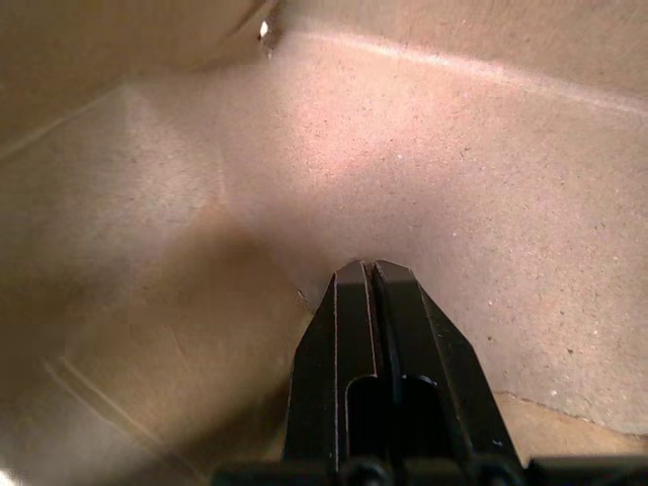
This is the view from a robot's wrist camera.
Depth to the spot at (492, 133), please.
Depth: 0.108 m.
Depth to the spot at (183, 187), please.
Depth: 0.100 m.
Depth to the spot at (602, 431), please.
Depth: 0.089 m.
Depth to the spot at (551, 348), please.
Depth: 0.095 m.
